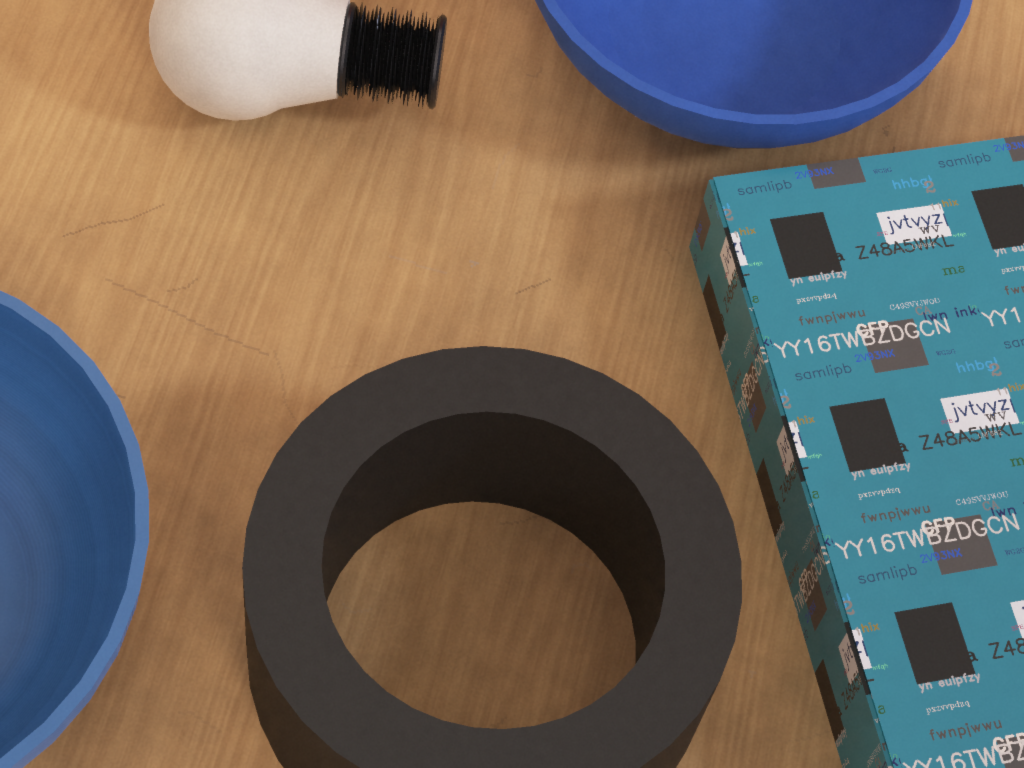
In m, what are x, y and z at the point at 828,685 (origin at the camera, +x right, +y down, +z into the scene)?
(0.075, 0.071, 0.519)

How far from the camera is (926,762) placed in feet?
1.592

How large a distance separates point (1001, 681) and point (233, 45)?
244 millimetres

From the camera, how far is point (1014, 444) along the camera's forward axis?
526 mm

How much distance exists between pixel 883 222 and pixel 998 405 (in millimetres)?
57

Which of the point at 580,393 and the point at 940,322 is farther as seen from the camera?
the point at 940,322

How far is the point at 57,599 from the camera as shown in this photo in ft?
1.675

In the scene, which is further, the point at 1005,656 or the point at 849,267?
the point at 849,267

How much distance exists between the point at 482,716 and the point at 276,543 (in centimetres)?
7.2

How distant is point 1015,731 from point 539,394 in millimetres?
131

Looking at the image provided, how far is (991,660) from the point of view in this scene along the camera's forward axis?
498mm

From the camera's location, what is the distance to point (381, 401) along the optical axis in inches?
19.67

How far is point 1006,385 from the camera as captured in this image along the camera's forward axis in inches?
21.00

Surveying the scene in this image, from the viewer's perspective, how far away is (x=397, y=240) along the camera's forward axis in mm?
577

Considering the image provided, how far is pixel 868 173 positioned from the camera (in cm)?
56.0

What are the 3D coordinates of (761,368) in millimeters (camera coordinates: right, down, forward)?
(61, -4, 535)

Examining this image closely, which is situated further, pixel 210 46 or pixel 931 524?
pixel 210 46
